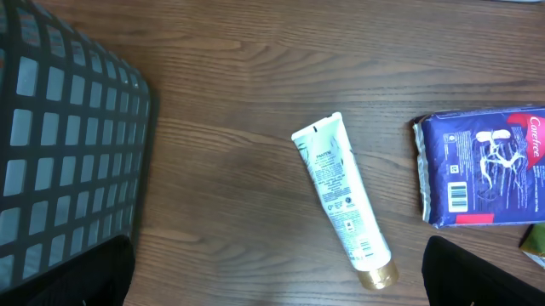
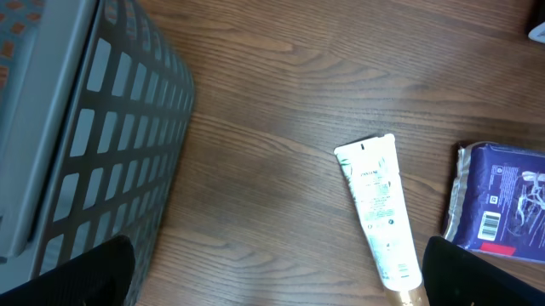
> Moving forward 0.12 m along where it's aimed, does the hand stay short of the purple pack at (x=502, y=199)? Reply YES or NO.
YES
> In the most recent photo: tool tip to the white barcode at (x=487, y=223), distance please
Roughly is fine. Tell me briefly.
Around 0.34 m, I'd say.
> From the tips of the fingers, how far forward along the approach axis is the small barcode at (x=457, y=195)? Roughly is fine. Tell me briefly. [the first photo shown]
About 0.18 m along the axis.
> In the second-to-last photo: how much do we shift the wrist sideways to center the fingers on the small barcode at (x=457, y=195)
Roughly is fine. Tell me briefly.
Roughly 0.20 m right for the small barcode at (x=457, y=195).
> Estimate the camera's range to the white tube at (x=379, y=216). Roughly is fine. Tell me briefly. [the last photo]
0.34 m or so.
